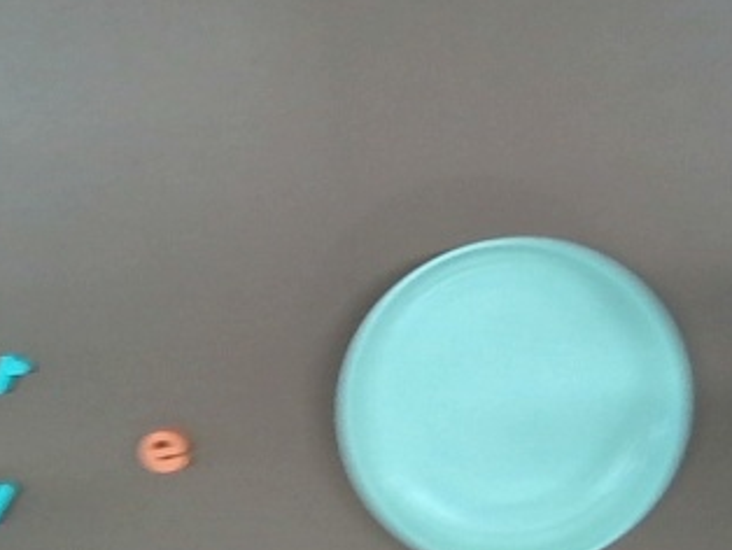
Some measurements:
What is the distance between the camera and the green plate at (514, 404)? No need to be exact. Don't use digits.
fifty-three centimetres
How far does the camera sit from point (714, 460)? No need to be exact. Don't use digits.
fifty-three centimetres
How far is point (465, 185) from me, looking through this camera? No need to be exact. Don't use digits.
fifty-two centimetres
I'd like to know the distance between the green plate at (514, 404) and point (164, 178). No need to be exact. Don't use digits.
twenty-four centimetres
